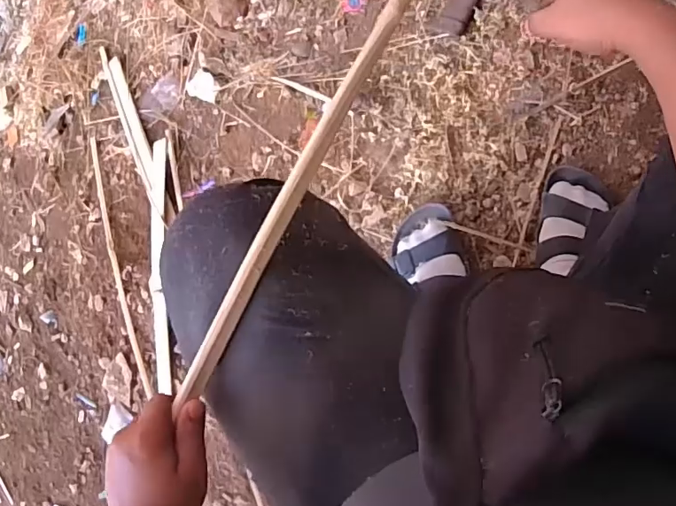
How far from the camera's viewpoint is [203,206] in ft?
1.446

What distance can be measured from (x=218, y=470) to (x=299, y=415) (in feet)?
1.845

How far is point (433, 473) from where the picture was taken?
238 millimetres

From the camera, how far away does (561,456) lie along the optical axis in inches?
8.77

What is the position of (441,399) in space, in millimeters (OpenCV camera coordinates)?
(53, 77, 273)

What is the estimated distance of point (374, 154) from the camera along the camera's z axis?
2.718 ft

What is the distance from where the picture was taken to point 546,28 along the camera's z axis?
0.370m

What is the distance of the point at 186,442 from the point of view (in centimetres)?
40.4

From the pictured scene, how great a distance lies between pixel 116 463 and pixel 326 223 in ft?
0.862

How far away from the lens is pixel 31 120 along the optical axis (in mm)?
1123

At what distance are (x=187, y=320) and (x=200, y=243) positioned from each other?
0.208 ft

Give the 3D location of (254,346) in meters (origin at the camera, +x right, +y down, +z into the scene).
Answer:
(-0.066, 0.073, 0.418)

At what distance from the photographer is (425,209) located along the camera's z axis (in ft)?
2.559

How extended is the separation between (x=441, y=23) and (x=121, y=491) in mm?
774

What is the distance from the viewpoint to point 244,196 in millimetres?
438

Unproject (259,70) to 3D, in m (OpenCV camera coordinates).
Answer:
(-0.140, -0.314, 0.903)
